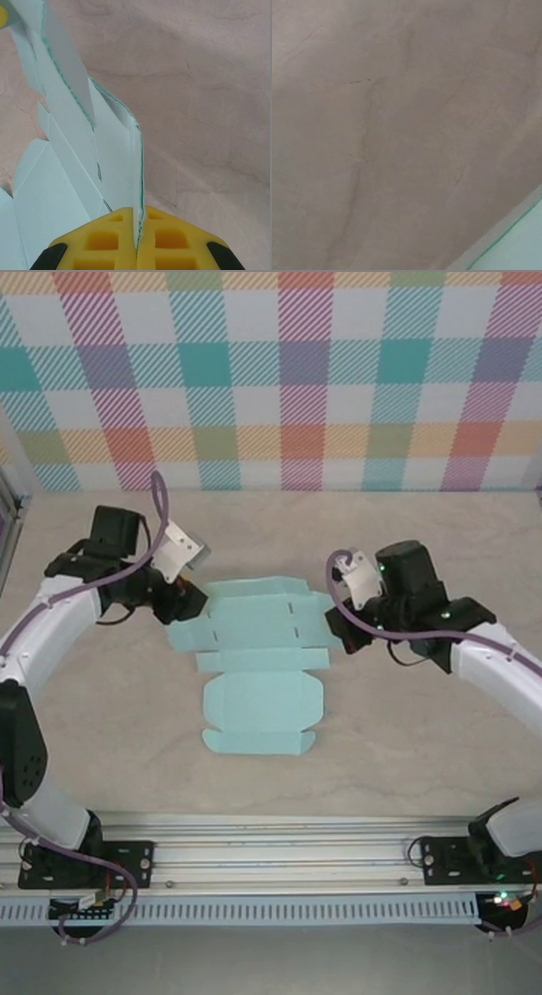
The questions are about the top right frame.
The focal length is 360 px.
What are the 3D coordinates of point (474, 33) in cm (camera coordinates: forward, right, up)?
(32.4, 6.2, 9.2)

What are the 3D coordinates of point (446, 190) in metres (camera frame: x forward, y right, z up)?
(0.267, 0.030, -0.042)

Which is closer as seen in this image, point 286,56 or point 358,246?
point 358,246

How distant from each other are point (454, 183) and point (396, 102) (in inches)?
3.20

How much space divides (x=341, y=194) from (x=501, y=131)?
136 millimetres

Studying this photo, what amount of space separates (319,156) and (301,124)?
3.0 cm

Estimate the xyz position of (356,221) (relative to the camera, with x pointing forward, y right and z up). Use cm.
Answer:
(25.6, -3.6, -6.2)

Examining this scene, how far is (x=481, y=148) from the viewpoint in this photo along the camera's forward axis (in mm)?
281

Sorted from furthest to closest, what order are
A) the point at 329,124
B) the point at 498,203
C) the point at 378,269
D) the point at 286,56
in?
the point at 286,56
the point at 329,124
the point at 498,203
the point at 378,269

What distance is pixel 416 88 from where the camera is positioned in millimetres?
299

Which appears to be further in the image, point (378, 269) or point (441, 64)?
point (441, 64)

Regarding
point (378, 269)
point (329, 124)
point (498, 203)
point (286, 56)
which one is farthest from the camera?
point (286, 56)

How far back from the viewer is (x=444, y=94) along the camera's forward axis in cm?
29.8

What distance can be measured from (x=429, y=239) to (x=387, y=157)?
7.0 cm

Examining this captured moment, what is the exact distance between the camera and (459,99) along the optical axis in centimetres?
29.7

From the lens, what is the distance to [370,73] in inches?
11.93

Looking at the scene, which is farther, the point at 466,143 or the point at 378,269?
the point at 466,143

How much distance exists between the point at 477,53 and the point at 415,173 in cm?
12.4

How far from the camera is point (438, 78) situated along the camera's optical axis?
0.304 meters

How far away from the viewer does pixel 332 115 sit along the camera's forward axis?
0.287m

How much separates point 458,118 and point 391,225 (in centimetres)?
10.1

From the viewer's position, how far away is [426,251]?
0.249 m

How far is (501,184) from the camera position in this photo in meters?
0.269
